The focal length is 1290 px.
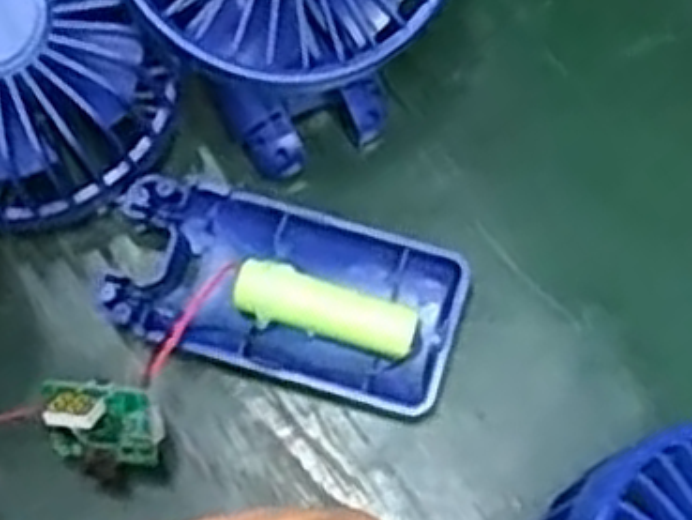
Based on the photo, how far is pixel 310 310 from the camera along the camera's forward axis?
342mm

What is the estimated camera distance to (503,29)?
36.9 centimetres

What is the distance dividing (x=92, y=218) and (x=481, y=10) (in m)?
0.124

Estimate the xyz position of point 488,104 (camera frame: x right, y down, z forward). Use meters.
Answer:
(0.041, -0.044, 0.366)

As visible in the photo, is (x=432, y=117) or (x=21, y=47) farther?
(x=432, y=117)

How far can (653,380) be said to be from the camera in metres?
0.344

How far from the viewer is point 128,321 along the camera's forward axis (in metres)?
0.344

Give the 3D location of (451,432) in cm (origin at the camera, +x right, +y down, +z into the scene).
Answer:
(2.8, 4.6, 34.2)

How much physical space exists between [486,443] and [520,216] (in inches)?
2.52

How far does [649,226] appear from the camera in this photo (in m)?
0.356

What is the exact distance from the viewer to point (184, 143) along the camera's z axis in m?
0.369

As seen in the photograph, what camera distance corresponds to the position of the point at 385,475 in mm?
339

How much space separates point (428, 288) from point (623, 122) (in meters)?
0.076

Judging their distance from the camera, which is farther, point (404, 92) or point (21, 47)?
point (404, 92)

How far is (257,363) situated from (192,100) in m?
0.079

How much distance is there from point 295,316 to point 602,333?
83 mm

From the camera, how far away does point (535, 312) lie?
34.9 centimetres

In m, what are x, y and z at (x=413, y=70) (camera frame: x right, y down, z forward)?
(0.019, -0.054, 0.368)

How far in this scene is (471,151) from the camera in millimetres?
363

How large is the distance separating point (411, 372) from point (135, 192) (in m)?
0.089
